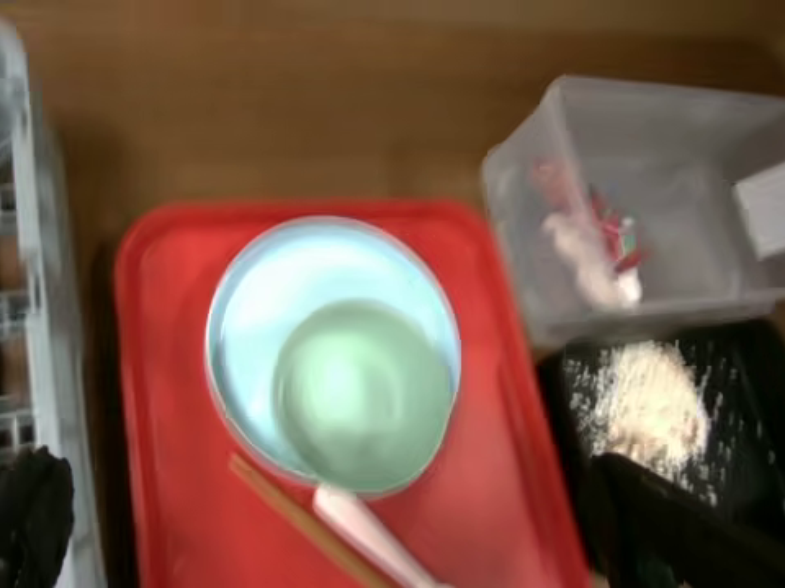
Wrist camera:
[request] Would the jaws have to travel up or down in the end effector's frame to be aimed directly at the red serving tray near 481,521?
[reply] down
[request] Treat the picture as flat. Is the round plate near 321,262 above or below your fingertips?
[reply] above
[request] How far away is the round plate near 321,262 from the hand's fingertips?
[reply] 0.303 m
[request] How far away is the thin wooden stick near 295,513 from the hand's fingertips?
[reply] 0.269 m
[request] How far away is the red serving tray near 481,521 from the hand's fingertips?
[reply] 0.332 m
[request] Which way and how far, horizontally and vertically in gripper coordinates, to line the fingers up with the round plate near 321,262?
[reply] left: 0.007 m, then down: 0.079 m
